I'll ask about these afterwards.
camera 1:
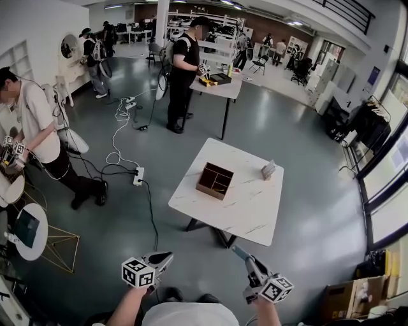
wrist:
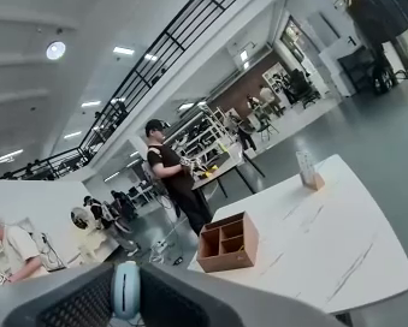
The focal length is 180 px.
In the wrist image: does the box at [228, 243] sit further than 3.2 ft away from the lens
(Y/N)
N
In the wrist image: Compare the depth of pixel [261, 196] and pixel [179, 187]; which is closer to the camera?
Pixel [261, 196], it seems.
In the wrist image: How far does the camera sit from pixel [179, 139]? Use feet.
Roughly 15.9 ft from the viewpoint.
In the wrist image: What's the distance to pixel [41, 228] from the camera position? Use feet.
Roughly 8.1 ft.
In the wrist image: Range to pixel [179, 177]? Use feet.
Estimated at 6.7 ft.
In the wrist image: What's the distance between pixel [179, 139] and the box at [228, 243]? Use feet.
Close to 14.3 ft.
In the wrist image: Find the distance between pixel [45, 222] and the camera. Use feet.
Its depth is about 8.5 ft.
